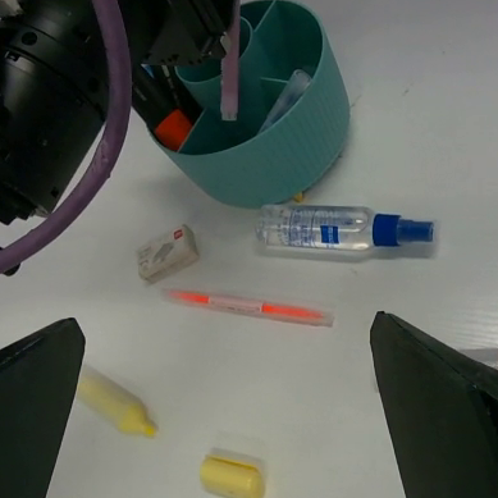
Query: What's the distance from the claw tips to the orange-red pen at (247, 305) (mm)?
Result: 240 millimeters
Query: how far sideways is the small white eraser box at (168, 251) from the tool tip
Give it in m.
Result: left 0.057 meters
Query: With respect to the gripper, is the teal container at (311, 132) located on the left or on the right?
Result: right
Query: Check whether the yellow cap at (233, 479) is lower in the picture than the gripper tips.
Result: yes
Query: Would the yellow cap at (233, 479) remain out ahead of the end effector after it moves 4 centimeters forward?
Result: no
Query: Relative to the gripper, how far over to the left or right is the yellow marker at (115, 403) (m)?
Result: left 0.093 meters
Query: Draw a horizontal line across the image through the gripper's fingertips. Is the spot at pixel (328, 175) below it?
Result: no
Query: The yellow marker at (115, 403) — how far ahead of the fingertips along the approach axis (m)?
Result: 0.087 meters
